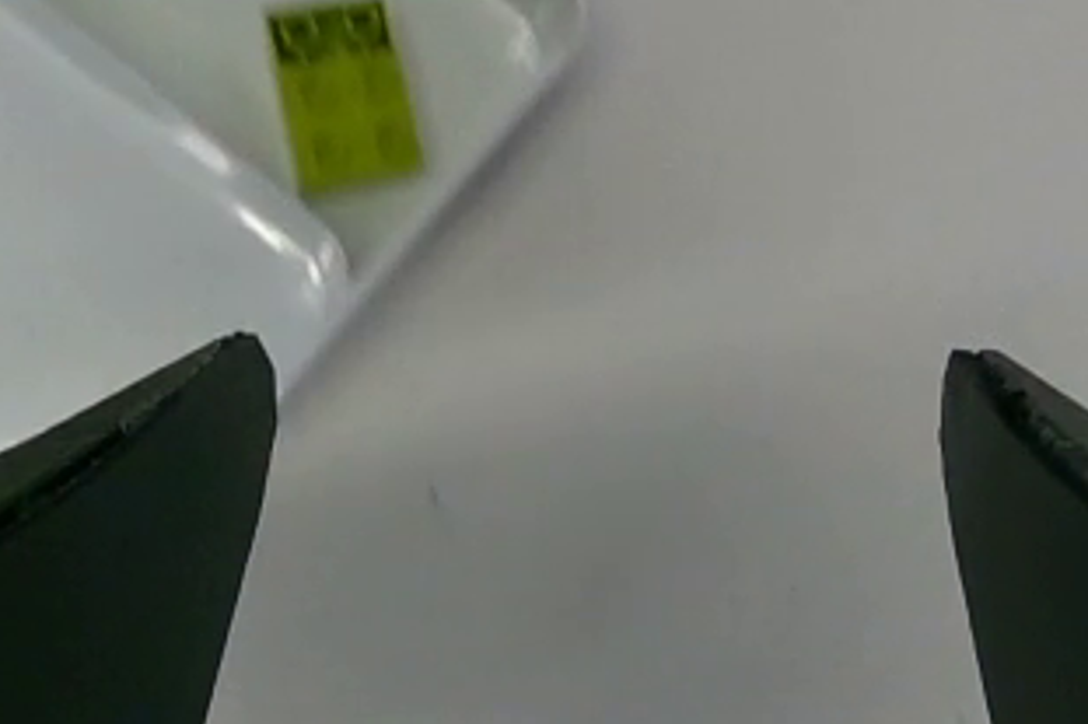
[request] For a person standing where the camera is and facing the same way, which hand, left or right, is farther from the lime brick at (355, 131)?
[reply] Right.
[request] If the lime brick at (355, 131) were pushed sideways toward the image's middle, would it go left or right?
[reply] Right.
